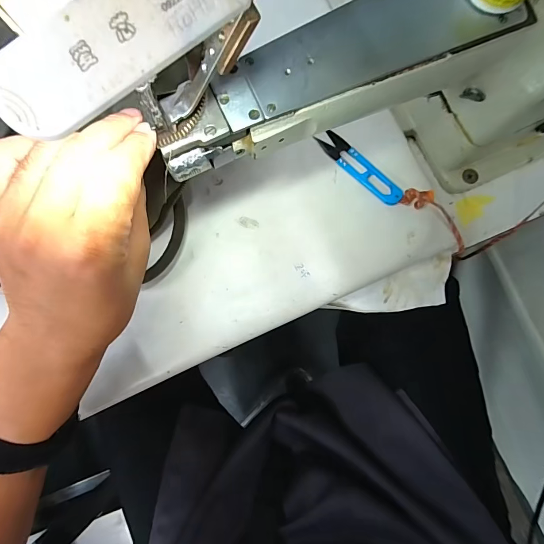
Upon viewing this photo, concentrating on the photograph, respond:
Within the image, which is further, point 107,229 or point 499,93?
point 499,93

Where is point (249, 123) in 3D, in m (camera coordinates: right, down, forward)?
(-0.014, -0.089, 0.213)

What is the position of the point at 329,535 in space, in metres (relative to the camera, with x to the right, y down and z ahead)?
(0.059, 0.277, 0.361)

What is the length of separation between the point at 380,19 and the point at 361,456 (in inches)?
16.72

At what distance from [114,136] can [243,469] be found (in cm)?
41.9

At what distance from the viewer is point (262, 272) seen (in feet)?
1.103

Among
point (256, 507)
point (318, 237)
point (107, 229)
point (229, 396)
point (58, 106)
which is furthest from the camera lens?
point (229, 396)

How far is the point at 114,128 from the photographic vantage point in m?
0.184

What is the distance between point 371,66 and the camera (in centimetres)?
22.0

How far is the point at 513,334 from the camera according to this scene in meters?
0.603

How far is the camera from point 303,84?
21.7 centimetres

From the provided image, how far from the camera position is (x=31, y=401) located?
0.592 feet

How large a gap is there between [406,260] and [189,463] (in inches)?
13.60

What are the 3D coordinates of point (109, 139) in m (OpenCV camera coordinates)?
(-0.085, -0.068, 0.176)

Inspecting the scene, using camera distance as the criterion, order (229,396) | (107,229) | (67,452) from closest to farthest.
(107,229), (67,452), (229,396)

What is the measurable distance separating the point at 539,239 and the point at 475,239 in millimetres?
293

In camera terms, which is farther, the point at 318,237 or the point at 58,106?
the point at 318,237

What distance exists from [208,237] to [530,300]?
0.523 metres

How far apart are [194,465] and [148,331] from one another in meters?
0.210

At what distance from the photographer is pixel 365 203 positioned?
34.4cm

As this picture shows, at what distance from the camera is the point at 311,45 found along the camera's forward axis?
0.720 feet

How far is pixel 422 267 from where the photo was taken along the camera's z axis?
36.7 cm
